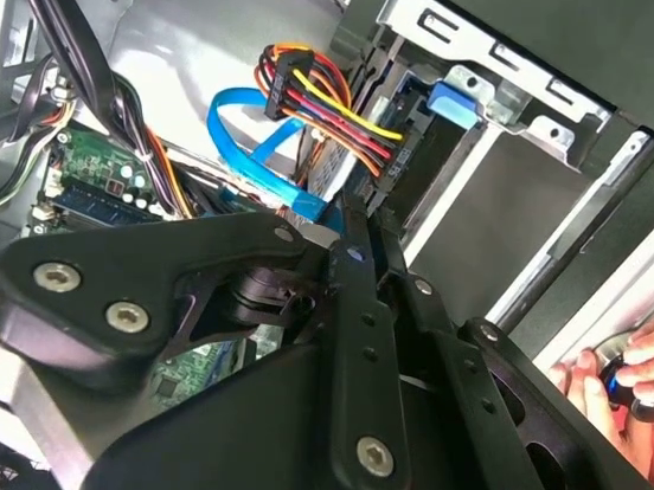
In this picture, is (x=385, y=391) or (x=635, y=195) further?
(x=635, y=195)

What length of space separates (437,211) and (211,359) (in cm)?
27.3

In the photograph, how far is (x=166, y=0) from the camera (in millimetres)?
281

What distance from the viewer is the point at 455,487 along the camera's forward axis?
74mm

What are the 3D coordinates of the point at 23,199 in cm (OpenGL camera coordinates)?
(-21.3, 3.2, -32.8)

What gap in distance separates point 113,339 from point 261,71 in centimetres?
13.4

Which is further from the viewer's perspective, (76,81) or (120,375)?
(76,81)

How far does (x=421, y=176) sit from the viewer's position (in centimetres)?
17.6

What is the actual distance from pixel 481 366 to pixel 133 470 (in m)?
0.069

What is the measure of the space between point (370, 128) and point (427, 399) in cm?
10.0

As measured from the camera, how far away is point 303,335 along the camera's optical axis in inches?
4.08

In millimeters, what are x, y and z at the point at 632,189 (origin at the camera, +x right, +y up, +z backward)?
(104, 19, -158)

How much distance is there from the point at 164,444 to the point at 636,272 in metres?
0.427

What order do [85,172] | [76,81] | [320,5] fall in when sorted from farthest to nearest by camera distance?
[85,172] → [320,5] → [76,81]

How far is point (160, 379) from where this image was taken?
397mm

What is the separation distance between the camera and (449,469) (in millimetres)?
77

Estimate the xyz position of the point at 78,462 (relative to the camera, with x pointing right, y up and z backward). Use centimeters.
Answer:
(-3.4, -3.0, -6.4)

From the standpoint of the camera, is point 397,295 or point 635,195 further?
point 635,195

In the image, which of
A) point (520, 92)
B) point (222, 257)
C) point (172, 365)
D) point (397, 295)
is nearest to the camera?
point (222, 257)

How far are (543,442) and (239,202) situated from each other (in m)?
0.220

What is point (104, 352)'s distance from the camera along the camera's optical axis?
0.216 ft

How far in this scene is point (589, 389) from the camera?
0.403 meters

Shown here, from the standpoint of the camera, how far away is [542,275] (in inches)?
7.01
